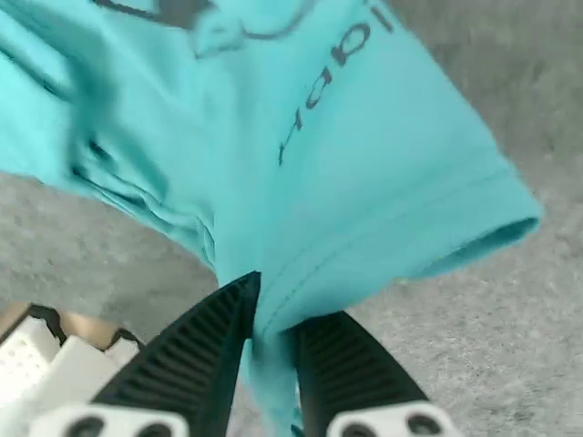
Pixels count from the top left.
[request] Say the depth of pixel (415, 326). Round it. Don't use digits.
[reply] Ten inches
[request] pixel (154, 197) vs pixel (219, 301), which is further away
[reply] Pixel (154, 197)
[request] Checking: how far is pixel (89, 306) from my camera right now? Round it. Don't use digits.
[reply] Ten inches
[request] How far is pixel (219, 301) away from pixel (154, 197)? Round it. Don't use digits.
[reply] Four inches
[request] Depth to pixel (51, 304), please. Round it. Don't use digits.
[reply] Ten inches
